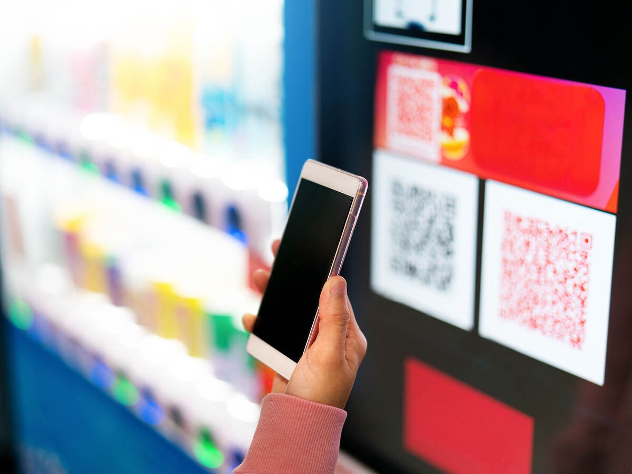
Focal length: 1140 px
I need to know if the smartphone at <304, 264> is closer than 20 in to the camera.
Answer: No
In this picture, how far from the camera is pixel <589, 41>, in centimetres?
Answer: 72.5
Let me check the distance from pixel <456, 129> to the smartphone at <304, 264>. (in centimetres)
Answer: 15.1
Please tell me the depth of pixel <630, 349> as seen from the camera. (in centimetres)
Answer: 73.5
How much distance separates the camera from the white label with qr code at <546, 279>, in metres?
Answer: 0.787
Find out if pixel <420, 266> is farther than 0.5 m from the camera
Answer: Yes
